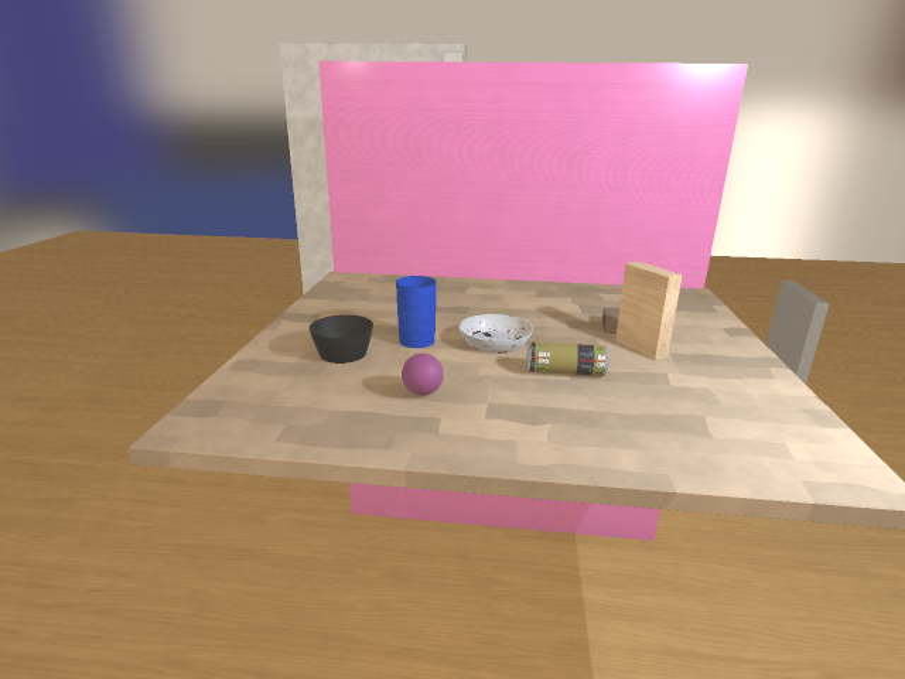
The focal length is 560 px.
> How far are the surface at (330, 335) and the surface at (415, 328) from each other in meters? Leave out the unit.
0.163
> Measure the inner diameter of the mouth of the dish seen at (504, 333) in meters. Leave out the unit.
0.138
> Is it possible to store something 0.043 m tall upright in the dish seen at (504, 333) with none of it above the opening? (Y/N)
N
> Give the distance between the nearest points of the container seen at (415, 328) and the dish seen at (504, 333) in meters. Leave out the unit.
0.046
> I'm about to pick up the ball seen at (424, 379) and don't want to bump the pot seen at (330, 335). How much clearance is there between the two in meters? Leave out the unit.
0.125
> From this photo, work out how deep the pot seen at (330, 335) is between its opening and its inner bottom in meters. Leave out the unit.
0.051
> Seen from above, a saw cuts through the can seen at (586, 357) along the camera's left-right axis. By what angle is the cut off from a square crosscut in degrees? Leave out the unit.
84
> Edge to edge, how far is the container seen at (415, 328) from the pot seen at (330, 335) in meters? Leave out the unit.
0.053
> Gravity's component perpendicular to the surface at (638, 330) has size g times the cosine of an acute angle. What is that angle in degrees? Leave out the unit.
90
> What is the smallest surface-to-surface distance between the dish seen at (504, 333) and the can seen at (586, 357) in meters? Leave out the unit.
0.040
